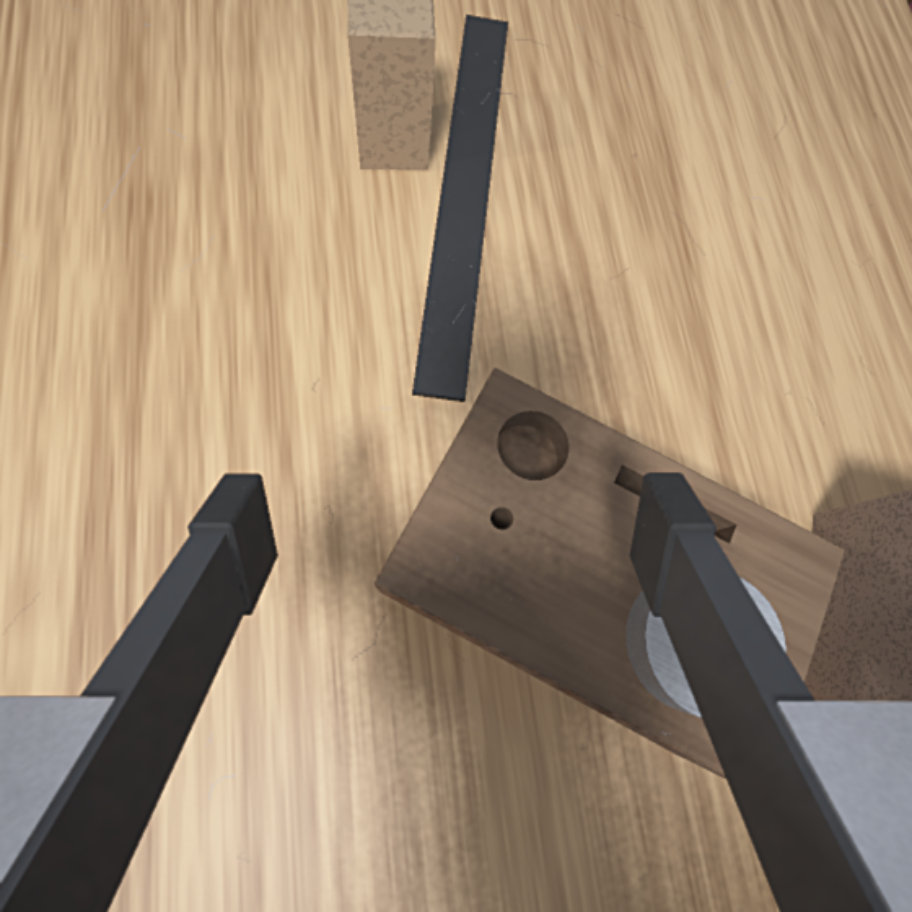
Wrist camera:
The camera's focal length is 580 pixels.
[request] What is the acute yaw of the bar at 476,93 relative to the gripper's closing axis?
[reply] 84°
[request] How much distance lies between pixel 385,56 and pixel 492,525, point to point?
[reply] 14 cm
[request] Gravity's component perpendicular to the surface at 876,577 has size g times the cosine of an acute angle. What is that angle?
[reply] 90°
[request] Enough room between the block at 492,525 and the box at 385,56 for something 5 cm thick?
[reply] yes
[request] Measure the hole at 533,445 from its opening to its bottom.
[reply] 1 cm
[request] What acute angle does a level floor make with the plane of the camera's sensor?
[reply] 17°
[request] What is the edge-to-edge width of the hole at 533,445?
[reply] 2 cm
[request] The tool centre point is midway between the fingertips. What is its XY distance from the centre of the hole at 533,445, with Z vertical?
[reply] 3 cm
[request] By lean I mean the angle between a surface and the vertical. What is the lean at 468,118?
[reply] 90°
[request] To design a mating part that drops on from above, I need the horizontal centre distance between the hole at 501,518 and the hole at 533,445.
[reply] 2 cm
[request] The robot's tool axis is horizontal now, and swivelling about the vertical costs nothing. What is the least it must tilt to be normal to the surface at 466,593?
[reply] 90°
